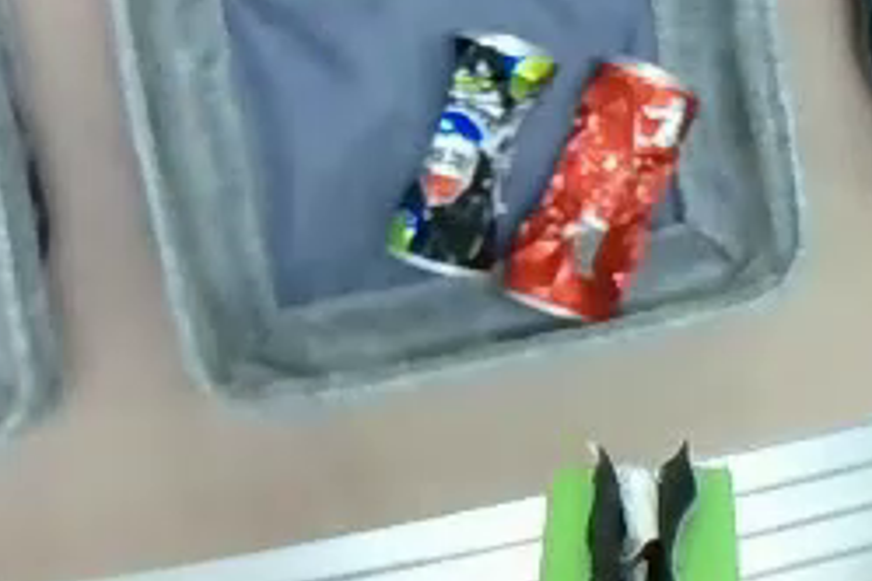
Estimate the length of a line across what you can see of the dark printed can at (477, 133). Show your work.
Actual span ≈ 11.1 cm
Edge pixels: (434, 271), (507, 37)
Apparent span = √((507 − 434)² + (271 − 37)²) = 245 px
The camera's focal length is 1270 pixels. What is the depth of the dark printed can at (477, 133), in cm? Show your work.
Depth = focal length × actual span ÷ apparent span = 1270 × 11.1 ÷ 245 = 57.5 cm
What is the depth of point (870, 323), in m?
0.665
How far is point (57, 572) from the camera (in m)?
0.610
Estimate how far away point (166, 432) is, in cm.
61.1
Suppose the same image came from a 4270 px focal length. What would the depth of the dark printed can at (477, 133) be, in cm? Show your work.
Depth = focal length × actual span ÷ apparent span = 4270 × 11.1 ÷ 245 = 193.5 cm
